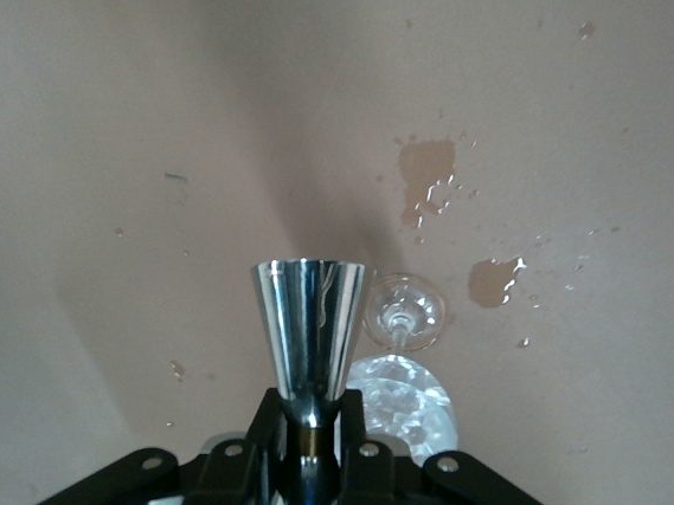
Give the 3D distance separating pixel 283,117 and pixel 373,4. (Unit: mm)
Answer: 98 millimeters.
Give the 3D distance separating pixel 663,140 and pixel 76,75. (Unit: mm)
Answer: 428 millimeters.
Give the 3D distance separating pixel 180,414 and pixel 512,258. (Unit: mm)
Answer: 352 millimeters.
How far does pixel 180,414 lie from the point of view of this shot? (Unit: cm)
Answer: 46.2 centimeters.
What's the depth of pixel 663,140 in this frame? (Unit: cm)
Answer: 29.5 centimeters.
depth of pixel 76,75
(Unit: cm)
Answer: 36.3 centimeters.
